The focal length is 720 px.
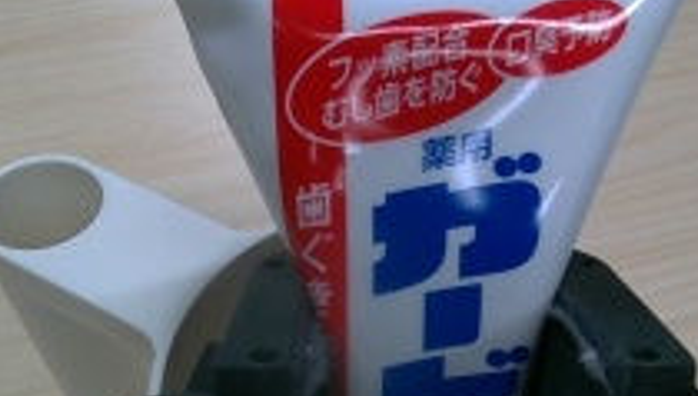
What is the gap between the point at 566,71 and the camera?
7.0cm

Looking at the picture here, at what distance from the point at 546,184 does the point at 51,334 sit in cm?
8.0

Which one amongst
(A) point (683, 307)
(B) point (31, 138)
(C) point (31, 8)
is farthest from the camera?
(C) point (31, 8)

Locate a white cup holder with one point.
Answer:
(84,274)

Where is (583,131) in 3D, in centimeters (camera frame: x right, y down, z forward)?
(2.4, -0.7, 7.3)

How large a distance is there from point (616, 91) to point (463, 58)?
16 mm

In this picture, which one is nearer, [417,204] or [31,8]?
[417,204]

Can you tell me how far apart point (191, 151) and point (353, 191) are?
0.204 metres

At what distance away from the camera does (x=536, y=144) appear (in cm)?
7.2

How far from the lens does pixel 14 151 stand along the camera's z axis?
25.9cm

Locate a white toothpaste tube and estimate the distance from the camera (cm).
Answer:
[433, 274], 7.6 cm

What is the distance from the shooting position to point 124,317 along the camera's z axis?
0.296 feet

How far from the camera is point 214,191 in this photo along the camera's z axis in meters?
0.254

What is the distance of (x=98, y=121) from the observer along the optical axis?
0.273 meters

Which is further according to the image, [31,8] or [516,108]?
[31,8]

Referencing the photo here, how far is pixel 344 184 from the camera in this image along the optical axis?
72 millimetres

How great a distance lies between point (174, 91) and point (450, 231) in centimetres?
23.3

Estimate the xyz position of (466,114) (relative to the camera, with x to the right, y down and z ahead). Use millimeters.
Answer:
(11, -8, 70)

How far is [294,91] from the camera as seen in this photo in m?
0.069
